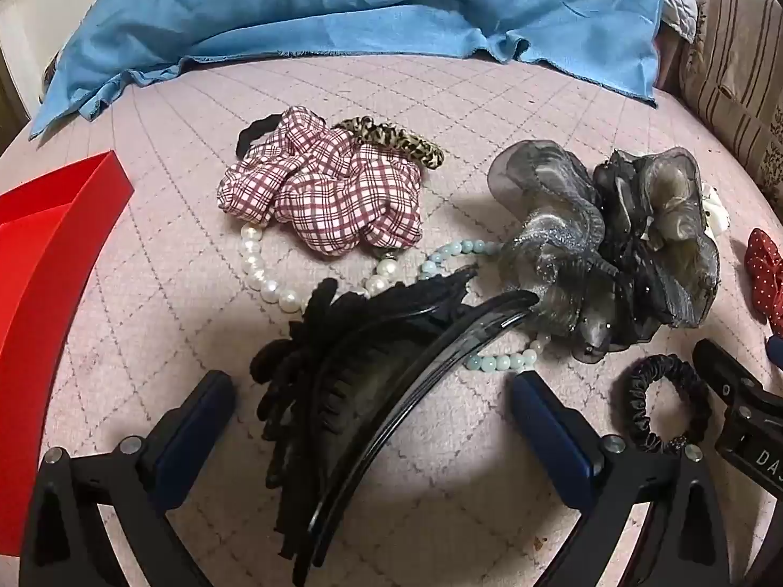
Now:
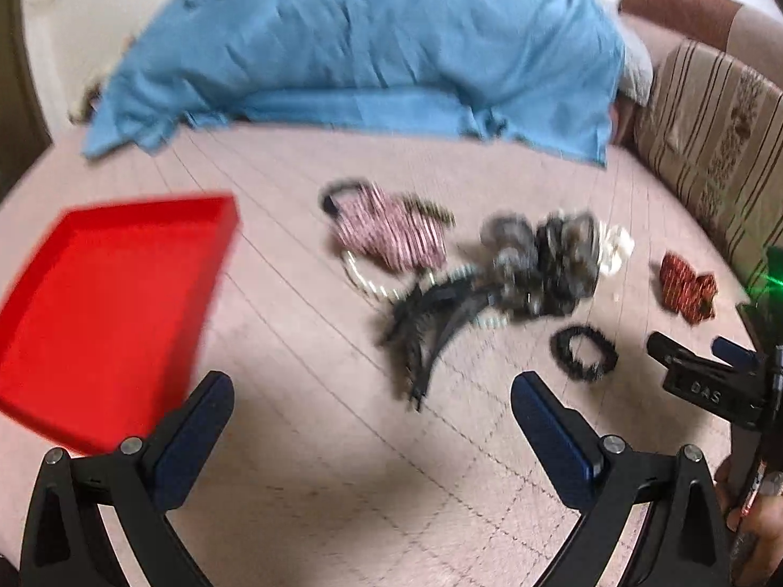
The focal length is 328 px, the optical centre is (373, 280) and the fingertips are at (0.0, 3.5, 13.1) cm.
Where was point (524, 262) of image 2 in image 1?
[578, 237]
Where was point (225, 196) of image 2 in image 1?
[100, 155]
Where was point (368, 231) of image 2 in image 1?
[270, 185]
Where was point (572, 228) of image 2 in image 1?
[662, 173]
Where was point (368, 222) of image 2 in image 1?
[275, 170]
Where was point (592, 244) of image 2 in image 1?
[700, 206]
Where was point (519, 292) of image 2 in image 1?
[565, 300]
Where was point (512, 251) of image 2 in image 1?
[554, 214]
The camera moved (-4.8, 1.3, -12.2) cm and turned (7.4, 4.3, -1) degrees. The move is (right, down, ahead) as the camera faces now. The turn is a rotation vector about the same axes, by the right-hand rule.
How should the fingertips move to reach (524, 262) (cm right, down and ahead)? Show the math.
Match in image 1: (578, 237)
Lens distortion: noticeable, but triangulation still works here
Corrected for the turn = (578, 237) rotated by (-7.4, -4.3, 1) degrees = (544, 284)
Disparity in y = 284 - 262 = 22 px
Pixels from centre = 284 - 280 = 4 px
Depth = (focal length * move down - pixels from centre * move ahead) / disparity = (328 * 1.3 - 4 * (-12.2)) / 22 = (426.4 - (-48.8)) / 22 = 475.2 / 22 = 21.6 cm
Right of the camera ≈ 10.8 cm
Down from the camera ≈ -1.3 cm
From the fingertips = (right, down, depth) - fingertips = (10.8, -1.3, 21.6) - (0.0, 3.5, 13.1) = (10.8, -4.8, 8.5) cm
Between the fingers? no
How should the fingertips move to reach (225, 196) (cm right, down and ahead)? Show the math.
Match in image 1: (100, 155)
Lens distortion: too large to triangulate
Depth ≈ 25.9 cm
Right of the camera ≈ -13.0 cm
Down from the camera ≈ -7.3 cm
From the fingertips = (right, down, depth) - fingertips = (-13.0, -7.3, 25.9) - (0.0, 3.5, 13.1) = (-13.0, -10.8, 12.8) cm
Between the fingers? no
